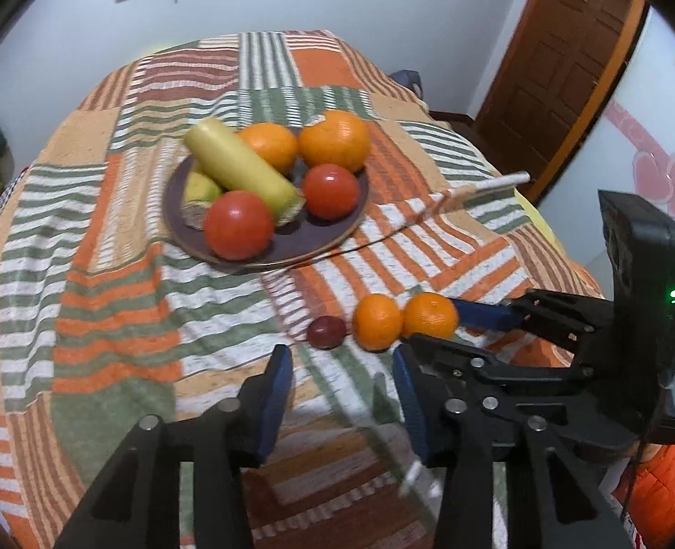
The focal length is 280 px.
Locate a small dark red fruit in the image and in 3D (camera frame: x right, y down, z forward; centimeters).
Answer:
(326, 332), at (-0.6, 3.4, 16.5)

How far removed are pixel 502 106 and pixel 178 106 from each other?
2.136 meters

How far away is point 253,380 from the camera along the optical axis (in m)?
0.092

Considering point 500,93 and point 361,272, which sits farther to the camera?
point 500,93

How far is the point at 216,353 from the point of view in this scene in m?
0.154

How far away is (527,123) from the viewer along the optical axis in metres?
1.421

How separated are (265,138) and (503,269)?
0.243m

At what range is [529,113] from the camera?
4.486 feet

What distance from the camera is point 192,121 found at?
312 millimetres

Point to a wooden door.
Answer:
(559,77)

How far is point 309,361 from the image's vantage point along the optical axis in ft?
0.528

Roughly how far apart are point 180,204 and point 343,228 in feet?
0.471

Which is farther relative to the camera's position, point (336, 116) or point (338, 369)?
point (336, 116)

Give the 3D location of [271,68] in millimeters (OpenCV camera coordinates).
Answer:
(-121, -372, 400)

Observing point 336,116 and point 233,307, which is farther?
point 336,116

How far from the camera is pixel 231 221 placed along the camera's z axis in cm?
17.0

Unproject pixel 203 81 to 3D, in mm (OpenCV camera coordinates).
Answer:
(-222, -318, 343)

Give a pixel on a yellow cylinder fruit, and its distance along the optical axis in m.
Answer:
(241,168), 0.194 m

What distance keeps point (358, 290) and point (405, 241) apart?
0.067m

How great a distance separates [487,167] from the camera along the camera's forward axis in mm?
377

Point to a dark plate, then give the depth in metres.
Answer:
(316, 246), 0.207 metres
